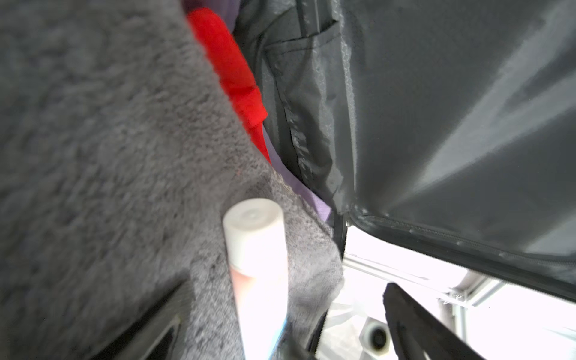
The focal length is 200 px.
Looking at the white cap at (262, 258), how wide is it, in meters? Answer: approx. 0.031 meters
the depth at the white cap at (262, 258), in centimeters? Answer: approx. 10.4 centimeters
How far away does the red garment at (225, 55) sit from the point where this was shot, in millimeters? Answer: approx. 86 millimeters
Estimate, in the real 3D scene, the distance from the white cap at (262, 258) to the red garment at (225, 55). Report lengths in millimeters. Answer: approx. 90 millimeters
